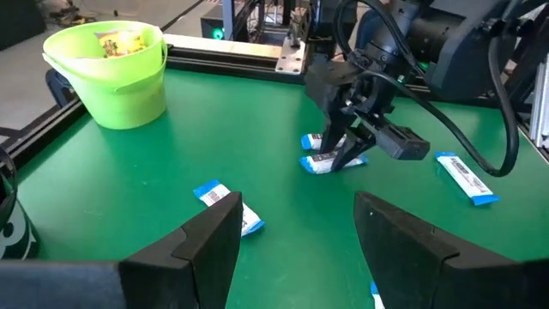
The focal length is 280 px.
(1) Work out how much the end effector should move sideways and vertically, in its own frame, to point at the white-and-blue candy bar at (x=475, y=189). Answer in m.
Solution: right 0.243 / down 0.103
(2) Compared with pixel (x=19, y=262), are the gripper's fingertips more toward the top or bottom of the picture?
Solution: top
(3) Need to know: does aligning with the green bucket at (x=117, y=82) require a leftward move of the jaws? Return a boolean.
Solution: true
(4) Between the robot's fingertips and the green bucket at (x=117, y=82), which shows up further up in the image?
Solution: the green bucket at (x=117, y=82)
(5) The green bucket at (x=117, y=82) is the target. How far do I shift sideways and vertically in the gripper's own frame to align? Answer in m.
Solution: left 0.215 / up 0.024
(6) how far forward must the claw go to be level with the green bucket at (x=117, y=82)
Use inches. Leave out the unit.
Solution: 10.5
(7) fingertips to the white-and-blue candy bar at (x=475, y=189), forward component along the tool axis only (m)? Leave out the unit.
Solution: 0.219
